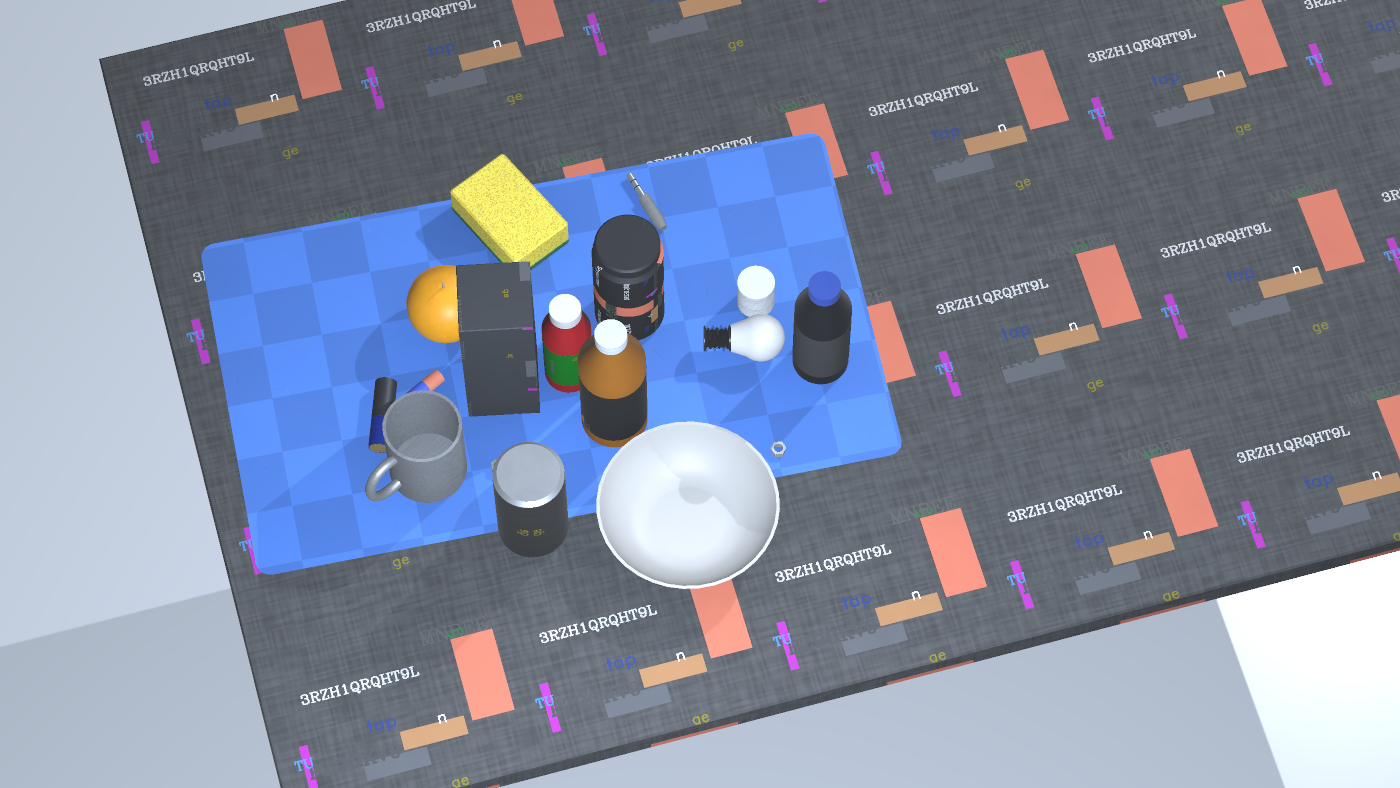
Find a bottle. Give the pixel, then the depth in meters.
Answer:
(613, 385), 3.718 meters

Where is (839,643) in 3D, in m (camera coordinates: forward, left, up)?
(3.745, -0.129, -0.230)

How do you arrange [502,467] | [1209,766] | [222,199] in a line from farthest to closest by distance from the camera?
[1209,766] > [222,199] > [502,467]

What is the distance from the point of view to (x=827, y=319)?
375.4 cm

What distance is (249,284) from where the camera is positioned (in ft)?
12.820

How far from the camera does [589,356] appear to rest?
3714mm

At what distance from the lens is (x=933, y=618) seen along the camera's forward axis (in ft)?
12.322

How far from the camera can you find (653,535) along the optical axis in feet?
12.427

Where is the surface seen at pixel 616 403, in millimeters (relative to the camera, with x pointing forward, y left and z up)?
(3746, 77, -9)

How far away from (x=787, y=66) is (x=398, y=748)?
805mm

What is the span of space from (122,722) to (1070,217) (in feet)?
4.406

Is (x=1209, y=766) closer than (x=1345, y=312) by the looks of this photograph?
No

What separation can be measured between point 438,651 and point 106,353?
121.6 cm

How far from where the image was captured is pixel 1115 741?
461.3cm

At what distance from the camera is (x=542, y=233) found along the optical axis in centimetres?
388.8

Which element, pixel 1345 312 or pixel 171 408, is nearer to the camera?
pixel 1345 312

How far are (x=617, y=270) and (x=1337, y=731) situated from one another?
1281 mm

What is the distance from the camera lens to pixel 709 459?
12.498ft
